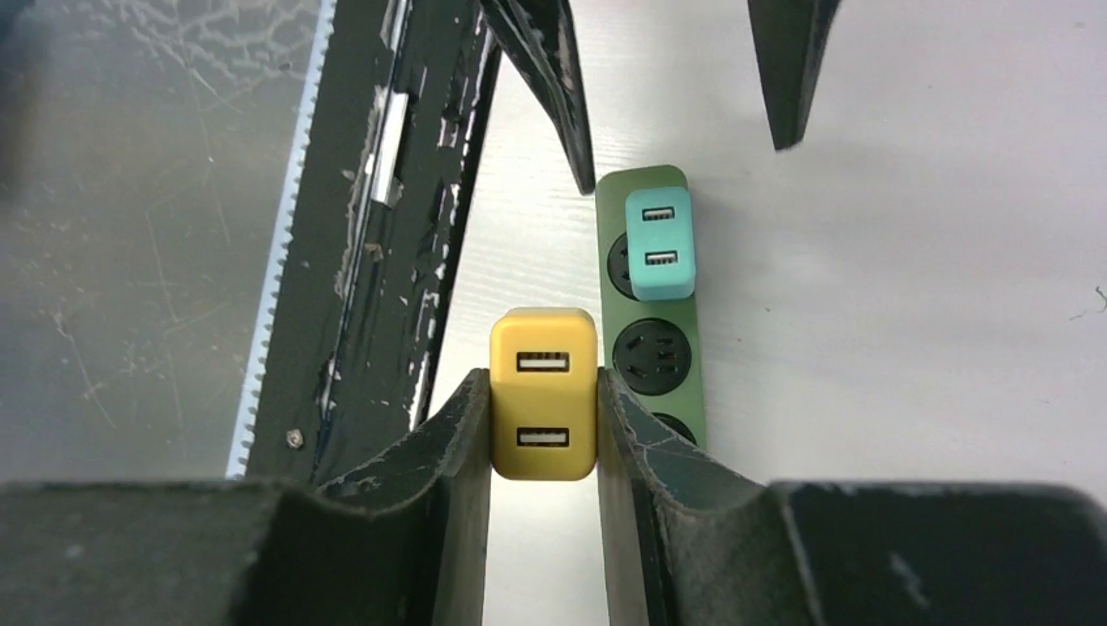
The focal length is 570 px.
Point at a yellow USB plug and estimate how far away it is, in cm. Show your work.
Position in the image: (543, 338)
Edge pixels: (543, 308), (543, 479)
Size in the image = 479 - 308 = 171 px
Actual size ≈ 4.1 cm
Depth = focal length * actual size / size in the image = 570 * 4.1 / 171 = 13.7 cm
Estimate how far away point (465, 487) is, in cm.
8.7
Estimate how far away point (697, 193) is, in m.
0.297
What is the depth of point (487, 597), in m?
0.310
